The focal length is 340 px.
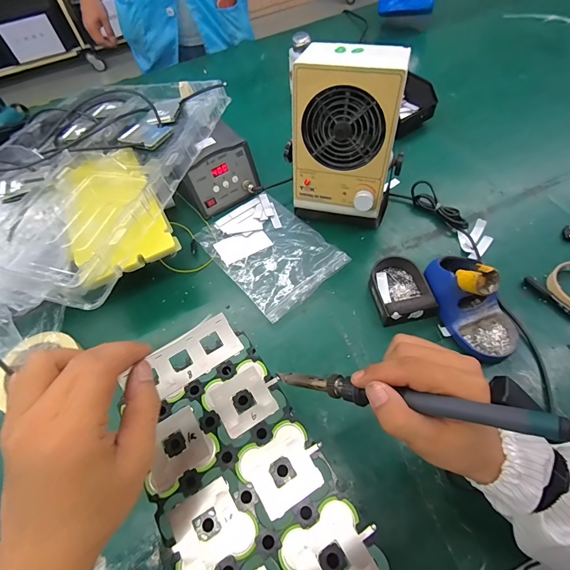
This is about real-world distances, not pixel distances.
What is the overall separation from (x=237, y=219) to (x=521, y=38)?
2.650ft

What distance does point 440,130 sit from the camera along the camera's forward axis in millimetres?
694

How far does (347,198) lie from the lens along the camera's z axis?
533mm

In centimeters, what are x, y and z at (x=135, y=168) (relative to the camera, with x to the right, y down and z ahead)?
(-24.3, -19.0, 56.1)

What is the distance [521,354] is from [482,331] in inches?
2.13

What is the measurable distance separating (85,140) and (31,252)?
213 millimetres

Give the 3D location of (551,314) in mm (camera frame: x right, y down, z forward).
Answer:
(375, 41, 485)

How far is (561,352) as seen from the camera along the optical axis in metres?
0.46

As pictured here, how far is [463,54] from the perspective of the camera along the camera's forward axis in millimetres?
767

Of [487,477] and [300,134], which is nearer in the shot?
[487,477]

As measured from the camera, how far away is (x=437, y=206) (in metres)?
0.58

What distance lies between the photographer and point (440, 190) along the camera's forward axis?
0.62 meters

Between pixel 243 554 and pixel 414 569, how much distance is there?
20.3 cm

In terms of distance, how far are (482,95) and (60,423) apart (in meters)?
0.90

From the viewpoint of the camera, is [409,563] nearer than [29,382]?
No

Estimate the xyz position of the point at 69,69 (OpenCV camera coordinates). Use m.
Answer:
(-1.318, -1.318, 2.110)

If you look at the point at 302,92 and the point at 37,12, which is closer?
the point at 302,92

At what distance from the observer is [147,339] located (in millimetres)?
517

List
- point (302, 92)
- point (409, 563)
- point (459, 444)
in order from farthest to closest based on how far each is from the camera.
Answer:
point (302, 92) > point (409, 563) > point (459, 444)

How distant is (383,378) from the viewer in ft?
0.82

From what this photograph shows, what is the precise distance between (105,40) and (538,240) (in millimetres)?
1180

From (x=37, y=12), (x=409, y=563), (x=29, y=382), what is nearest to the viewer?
(x=29, y=382)

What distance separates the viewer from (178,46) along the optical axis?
37.15 inches
